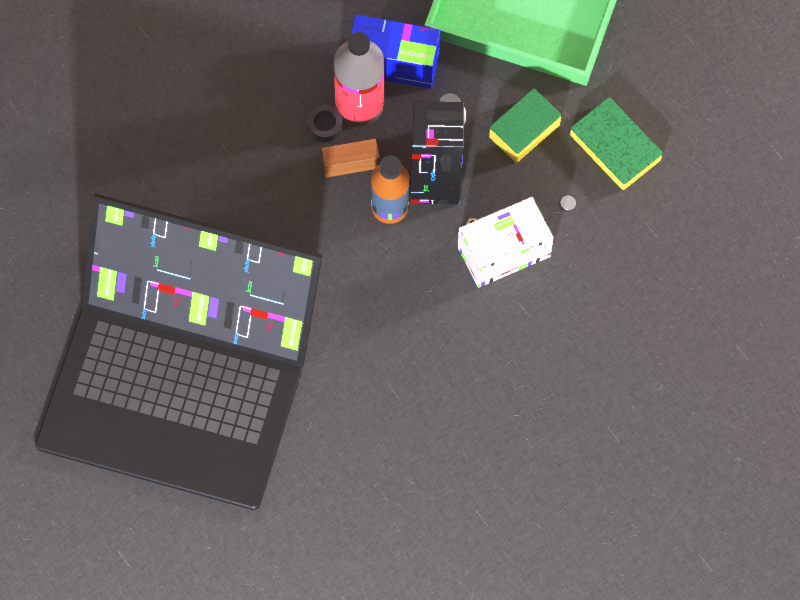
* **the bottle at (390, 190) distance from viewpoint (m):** 4.0
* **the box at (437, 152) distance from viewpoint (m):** 4.0
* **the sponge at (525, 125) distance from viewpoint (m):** 4.2
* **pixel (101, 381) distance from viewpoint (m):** 4.0
